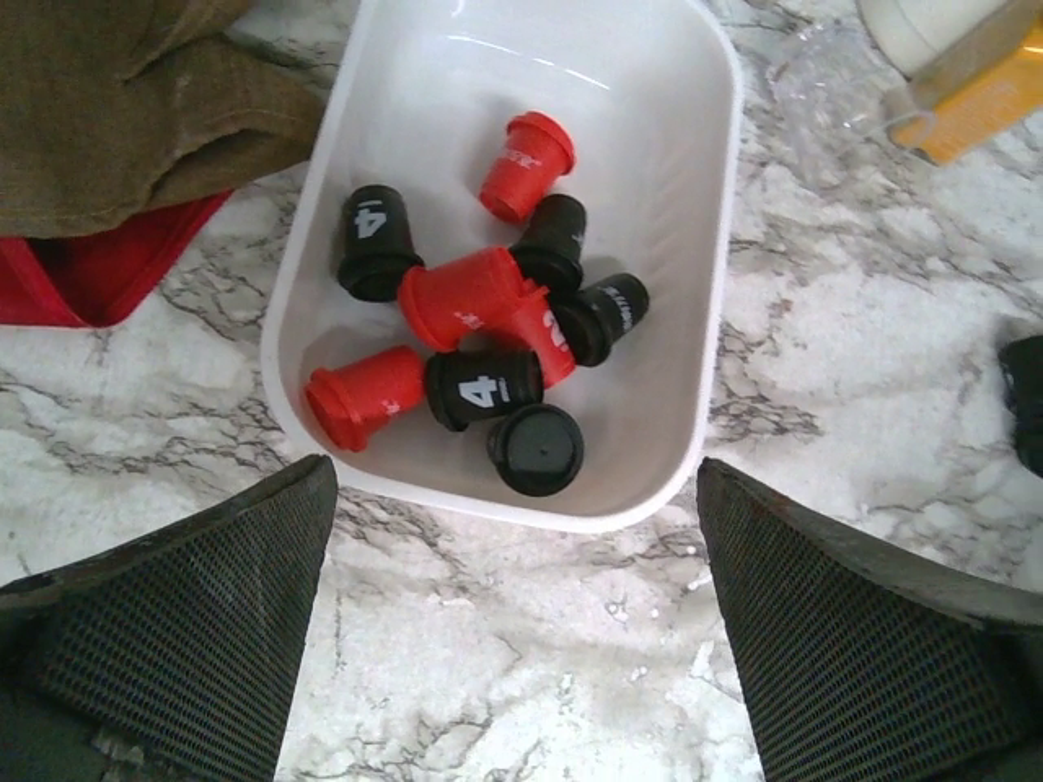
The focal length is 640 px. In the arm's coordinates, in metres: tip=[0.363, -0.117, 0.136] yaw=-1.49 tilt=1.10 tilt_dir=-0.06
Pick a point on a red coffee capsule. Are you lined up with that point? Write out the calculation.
Red coffee capsule: pixel (538, 153)
Where the gripper would land, going straight down: (448, 487)
Gap right in the picture ~ 0.041 m
Gap up in the picture ~ 0.148 m
Picture right, in the arm's axes = (cos(yaw), sin(yaw)) = (cos(-1.49), sin(-1.49)) = (0.081, -0.997)
Picture up, in the arm's axes = (-sin(yaw), cos(yaw)) = (0.997, 0.081)
Move = gap right * picture right + gap up * picture up = 0.041 * (0.081, -0.997) + 0.148 * (0.997, 0.081) = (0.151, -0.029) m
Goal = tip + move = (0.363, -0.117) + (0.151, -0.029) = (0.514, -0.146) m
Length of the move = sqrt(0.151**2 + (-0.029)**2) = 0.154 m
Lined up (within 0.02 m)? 0.154 >= 0.02, so no
